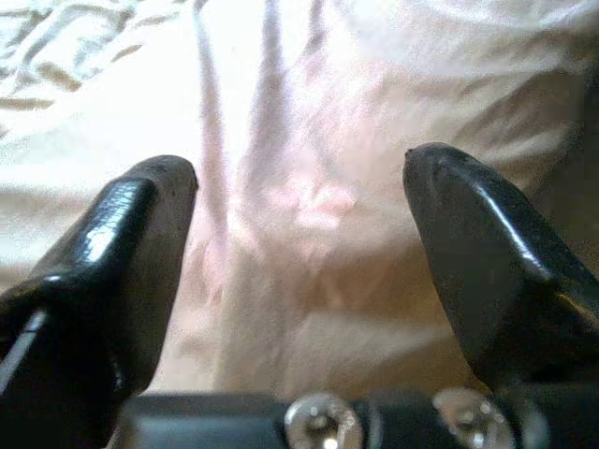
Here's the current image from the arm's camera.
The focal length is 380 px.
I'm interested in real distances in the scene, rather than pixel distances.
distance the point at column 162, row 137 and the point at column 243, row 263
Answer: roughly 13 centimetres
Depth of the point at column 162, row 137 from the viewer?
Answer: roughly 25 centimetres
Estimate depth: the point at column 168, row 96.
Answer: roughly 28 centimetres
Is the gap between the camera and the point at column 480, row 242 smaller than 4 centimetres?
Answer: no
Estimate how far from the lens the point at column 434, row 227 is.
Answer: roughly 8 centimetres
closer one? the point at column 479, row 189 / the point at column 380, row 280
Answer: the point at column 479, row 189
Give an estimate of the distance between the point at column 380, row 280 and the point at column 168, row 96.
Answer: roughly 21 centimetres
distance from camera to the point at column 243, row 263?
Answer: roughly 17 centimetres
